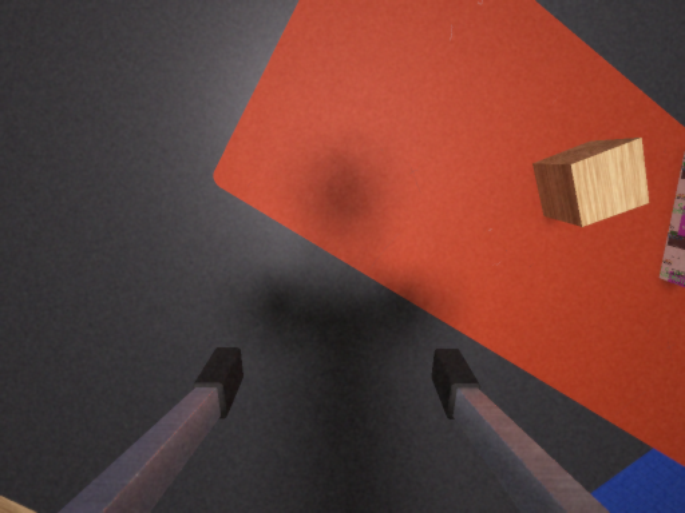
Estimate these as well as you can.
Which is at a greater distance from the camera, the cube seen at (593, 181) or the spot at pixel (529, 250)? The spot at pixel (529, 250)
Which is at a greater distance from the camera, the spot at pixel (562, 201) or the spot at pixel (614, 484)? The spot at pixel (614, 484)
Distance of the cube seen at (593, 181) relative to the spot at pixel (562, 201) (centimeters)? Roughly 2.3 cm
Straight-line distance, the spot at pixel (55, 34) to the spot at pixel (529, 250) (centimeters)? Roughly 39.5 cm
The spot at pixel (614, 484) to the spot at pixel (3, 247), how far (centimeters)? Roughly 185.0 cm
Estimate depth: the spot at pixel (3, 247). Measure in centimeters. Roughly 27.2 cm
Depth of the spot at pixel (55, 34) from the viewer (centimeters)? Roughly 22.5 cm
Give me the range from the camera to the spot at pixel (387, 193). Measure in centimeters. Roughly 25.7 cm
